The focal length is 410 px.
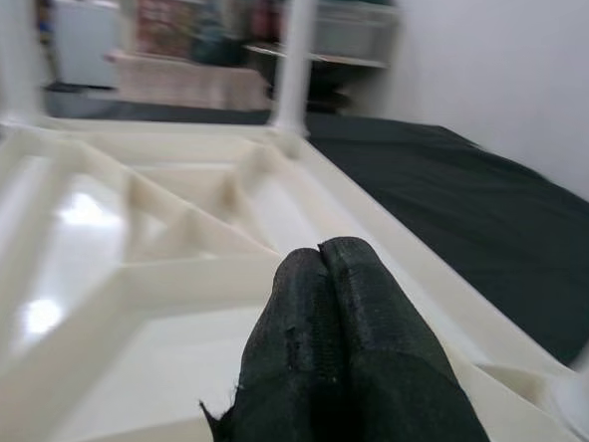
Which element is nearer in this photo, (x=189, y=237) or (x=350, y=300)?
(x=350, y=300)

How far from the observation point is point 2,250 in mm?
261

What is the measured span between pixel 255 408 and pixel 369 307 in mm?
24

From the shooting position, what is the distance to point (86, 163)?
16.49 inches

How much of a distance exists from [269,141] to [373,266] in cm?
47.6

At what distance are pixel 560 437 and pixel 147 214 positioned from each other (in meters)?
0.30

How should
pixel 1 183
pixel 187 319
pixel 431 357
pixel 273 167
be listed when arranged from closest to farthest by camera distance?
pixel 431 357 < pixel 187 319 < pixel 1 183 < pixel 273 167

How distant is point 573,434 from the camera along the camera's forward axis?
169 millimetres

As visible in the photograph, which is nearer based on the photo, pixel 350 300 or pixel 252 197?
pixel 350 300

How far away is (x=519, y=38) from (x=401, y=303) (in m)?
0.86

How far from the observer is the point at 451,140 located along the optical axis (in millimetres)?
819

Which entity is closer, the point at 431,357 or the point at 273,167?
the point at 431,357

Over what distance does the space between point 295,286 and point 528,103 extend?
820 millimetres

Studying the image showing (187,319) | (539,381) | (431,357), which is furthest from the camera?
(187,319)

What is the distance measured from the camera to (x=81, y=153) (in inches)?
16.82

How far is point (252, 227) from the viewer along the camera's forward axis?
1.153 ft

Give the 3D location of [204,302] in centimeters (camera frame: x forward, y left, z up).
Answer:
(26.2, 5.7, -5.2)

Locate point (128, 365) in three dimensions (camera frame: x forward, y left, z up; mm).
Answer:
(212, 86, -75)

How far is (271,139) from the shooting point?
54.5cm

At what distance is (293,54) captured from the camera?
0.53 m

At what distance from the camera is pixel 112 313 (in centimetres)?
23.2

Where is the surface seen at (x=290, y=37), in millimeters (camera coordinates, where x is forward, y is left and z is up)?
(525, 4, 240)

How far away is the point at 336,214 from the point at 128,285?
0.20 meters
